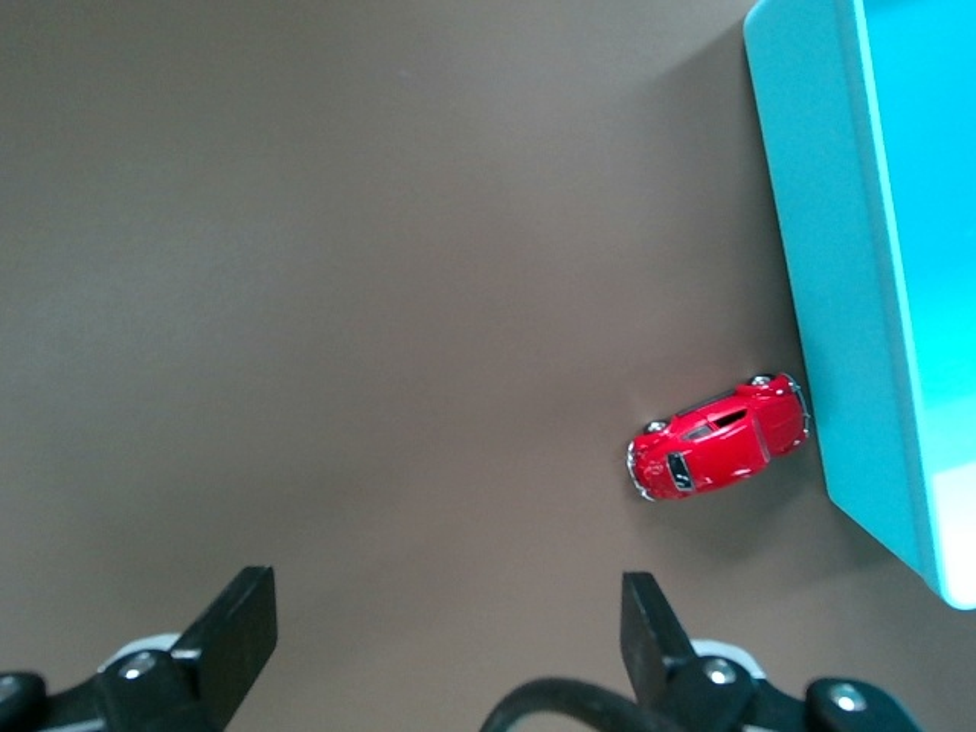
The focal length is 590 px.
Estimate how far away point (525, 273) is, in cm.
27.2
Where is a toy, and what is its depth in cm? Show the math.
Location: (720, 441)
Edges: (633, 478), (804, 404)
Apparent size = sqrt((804 - 633)^2 + (478 - 404)^2) = 186 px
Physical size ≈ 8.9 cm
Distance = focal length * physical size / apparent size = 590 * 8.9 / 186 = 28.2 cm
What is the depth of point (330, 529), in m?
0.284
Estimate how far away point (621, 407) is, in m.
0.287
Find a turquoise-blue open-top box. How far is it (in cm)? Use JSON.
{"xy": [865, 83], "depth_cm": 19.2}
